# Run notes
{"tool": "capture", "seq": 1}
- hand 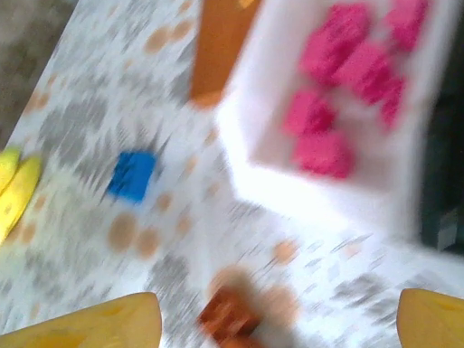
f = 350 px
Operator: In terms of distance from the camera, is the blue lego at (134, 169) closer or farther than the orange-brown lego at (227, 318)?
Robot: Farther.
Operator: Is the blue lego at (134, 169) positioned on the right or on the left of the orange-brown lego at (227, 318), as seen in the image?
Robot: Left.
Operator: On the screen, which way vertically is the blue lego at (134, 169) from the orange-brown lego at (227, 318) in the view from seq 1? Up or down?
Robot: Up.
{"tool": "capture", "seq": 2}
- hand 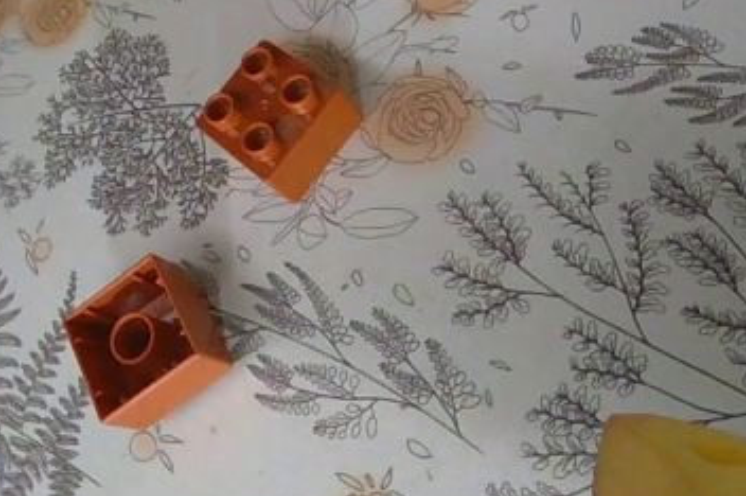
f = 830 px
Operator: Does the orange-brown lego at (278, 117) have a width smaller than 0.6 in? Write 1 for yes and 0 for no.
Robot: 0
